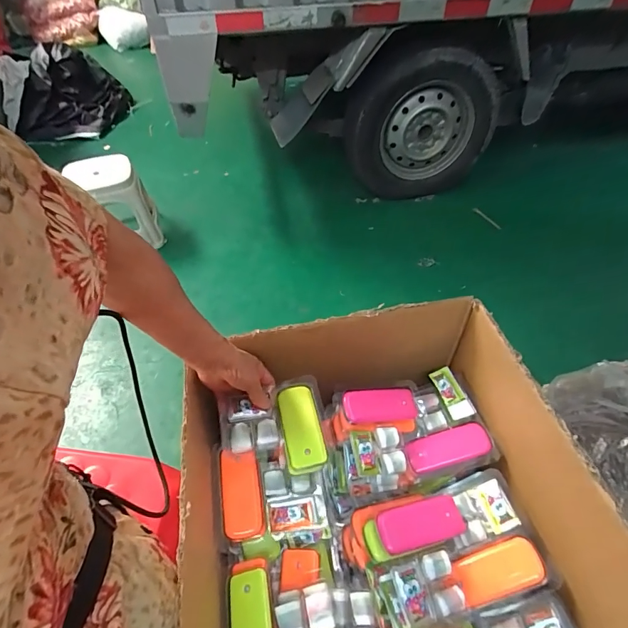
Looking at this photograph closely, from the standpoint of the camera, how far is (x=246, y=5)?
120.8cm

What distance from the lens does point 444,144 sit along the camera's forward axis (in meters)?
1.683

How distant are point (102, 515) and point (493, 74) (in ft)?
6.101

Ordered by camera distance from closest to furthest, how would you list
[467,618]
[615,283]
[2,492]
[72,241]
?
[2,492], [72,241], [467,618], [615,283]

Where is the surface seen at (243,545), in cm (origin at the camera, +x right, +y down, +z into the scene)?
(-8.5, 28.1, 49.0)

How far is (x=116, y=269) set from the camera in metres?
0.334

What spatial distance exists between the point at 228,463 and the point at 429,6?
56.79 inches

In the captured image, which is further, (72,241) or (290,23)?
(290,23)

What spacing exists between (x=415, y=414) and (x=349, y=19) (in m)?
1.322

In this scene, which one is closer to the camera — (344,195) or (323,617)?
(323,617)

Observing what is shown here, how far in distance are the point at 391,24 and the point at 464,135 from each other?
561 mm

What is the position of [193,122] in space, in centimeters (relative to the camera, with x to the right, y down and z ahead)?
(-40.3, -64.1, 134.4)

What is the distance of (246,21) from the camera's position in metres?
1.264

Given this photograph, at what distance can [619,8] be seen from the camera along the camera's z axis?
4.831ft

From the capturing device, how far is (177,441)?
43.88 inches

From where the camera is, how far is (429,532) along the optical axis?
461 mm

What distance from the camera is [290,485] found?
50.1 cm

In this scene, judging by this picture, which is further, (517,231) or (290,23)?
(517,231)

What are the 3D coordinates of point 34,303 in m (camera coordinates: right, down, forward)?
(-0.136, -0.005, 0.196)

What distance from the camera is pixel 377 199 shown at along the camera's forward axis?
5.897 ft

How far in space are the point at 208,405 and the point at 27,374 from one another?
380mm

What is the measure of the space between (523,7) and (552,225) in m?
0.881

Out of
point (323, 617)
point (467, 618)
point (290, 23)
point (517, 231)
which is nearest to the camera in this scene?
point (323, 617)
